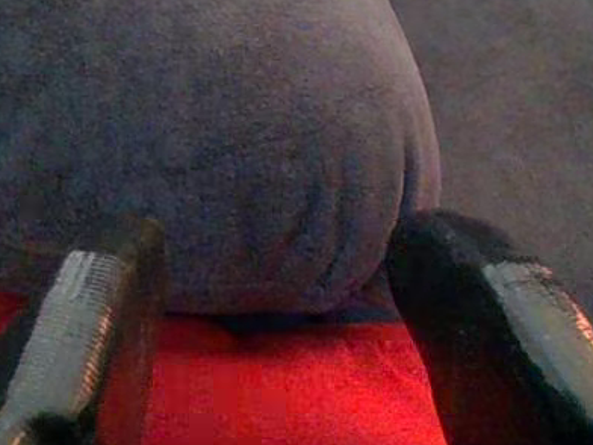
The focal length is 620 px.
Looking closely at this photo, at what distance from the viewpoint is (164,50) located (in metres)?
0.136

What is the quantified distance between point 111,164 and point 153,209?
0.050ft

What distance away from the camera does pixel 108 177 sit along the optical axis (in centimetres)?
14.0

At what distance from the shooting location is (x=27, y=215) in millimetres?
140

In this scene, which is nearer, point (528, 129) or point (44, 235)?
point (44, 235)

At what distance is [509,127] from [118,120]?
8.81 inches

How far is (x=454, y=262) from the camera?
0.083 meters

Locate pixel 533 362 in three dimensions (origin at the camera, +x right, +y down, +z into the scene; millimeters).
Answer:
(24, 14, 66)

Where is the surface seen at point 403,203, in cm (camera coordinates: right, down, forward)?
(3.0, -0.5, 17.8)

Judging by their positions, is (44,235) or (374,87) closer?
(44,235)

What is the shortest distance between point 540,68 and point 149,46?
26.0 cm

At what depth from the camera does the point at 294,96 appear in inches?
5.94

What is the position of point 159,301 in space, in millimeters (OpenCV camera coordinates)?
(-24, 14, 106)

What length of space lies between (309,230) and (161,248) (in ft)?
0.198

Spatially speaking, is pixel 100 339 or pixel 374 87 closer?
pixel 100 339

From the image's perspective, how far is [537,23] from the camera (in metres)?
0.359

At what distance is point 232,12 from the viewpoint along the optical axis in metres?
0.145

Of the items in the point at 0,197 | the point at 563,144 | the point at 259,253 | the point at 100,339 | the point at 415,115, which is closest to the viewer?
the point at 100,339

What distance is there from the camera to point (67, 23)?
12.8cm

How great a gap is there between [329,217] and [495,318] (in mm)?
93

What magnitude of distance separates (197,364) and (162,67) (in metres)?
0.088

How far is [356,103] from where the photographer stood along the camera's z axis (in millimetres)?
162

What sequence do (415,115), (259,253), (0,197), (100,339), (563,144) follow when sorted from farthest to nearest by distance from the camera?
(563,144) → (415,115) → (259,253) → (0,197) → (100,339)
